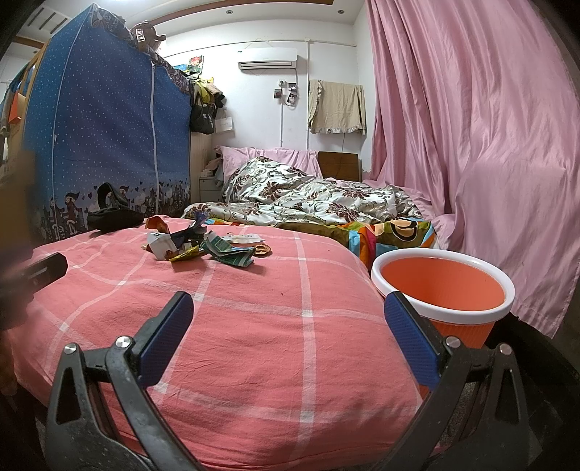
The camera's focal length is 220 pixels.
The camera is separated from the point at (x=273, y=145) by 271.4 centimetres.
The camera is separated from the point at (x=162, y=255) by 25.3 centimetres.
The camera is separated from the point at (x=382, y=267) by 37.3 centimetres.
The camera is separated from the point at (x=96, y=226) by 35.0 centimetres.
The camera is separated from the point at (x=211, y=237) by 25.9 centimetres.
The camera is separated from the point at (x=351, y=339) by 17.3 centimetres.
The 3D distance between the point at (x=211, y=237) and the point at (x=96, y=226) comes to 32.9 centimetres.
